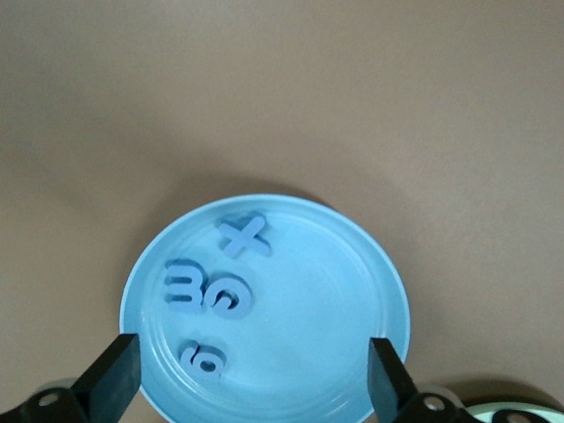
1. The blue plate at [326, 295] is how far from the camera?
Roughly 11.0 inches from the viewpoint.
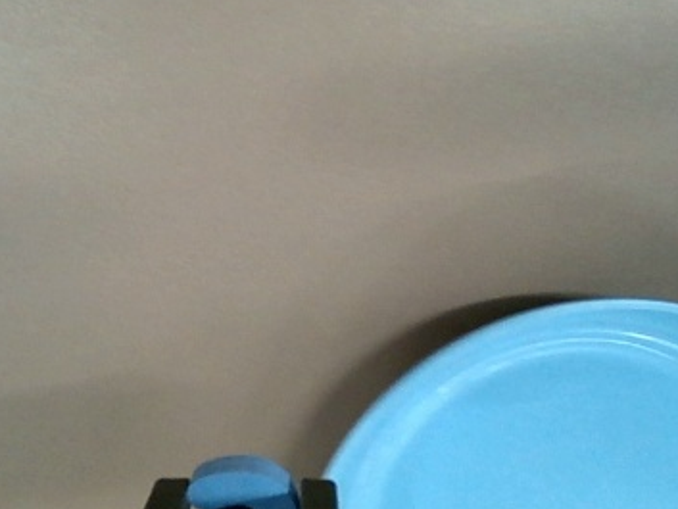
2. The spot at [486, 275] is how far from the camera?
Roughly 10.2 inches from the viewpoint.
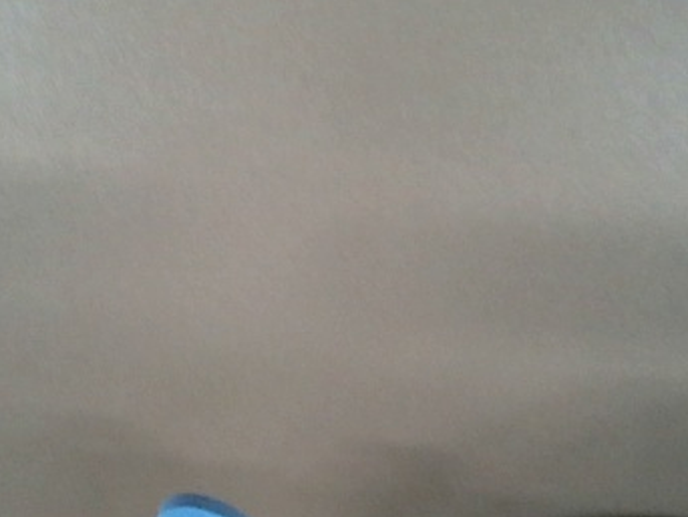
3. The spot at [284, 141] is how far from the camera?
Roughly 8.3 inches from the viewpoint.
